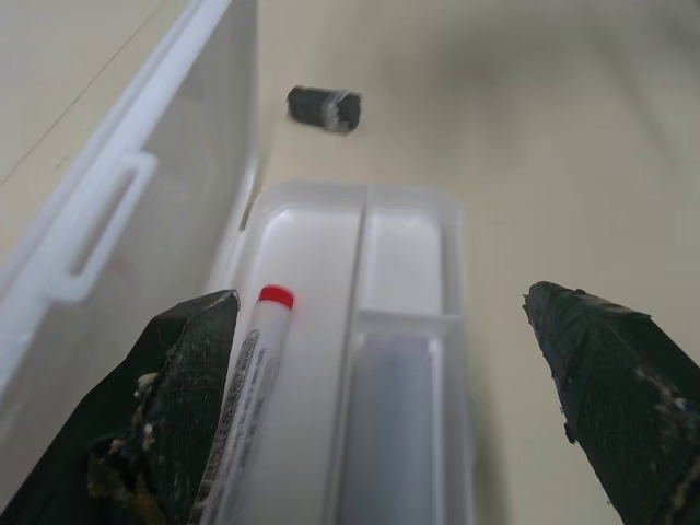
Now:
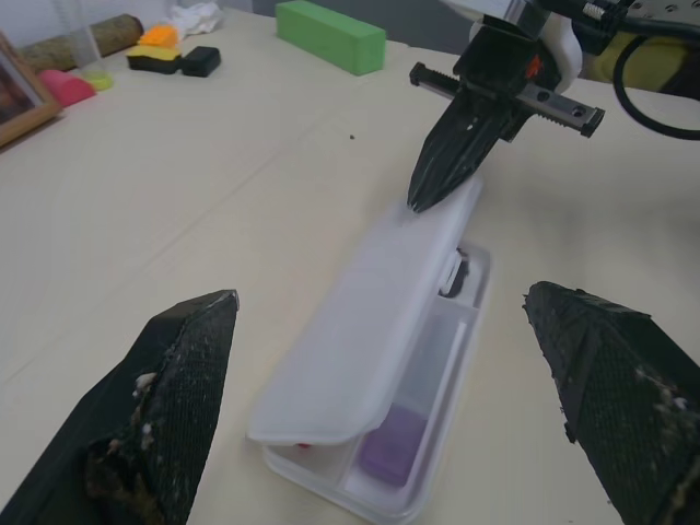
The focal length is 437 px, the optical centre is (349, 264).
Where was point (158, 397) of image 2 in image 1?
on the gripper
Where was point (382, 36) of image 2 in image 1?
out of view
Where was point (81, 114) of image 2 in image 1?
out of view
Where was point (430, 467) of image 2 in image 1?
out of view
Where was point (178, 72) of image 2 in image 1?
out of view
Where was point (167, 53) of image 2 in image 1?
out of view
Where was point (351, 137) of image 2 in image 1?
hidden
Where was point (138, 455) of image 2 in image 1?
on the gripper
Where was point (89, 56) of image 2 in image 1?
out of view
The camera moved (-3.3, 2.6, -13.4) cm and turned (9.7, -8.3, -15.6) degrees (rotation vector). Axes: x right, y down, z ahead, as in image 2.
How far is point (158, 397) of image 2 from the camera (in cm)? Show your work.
Same point in image 1: it moves with the camera, so can't triangulate
Depth: about 6.2 cm
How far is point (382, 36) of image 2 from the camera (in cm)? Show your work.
Same point in image 1: out of view, so can't triangulate
Depth: about 59.5 cm
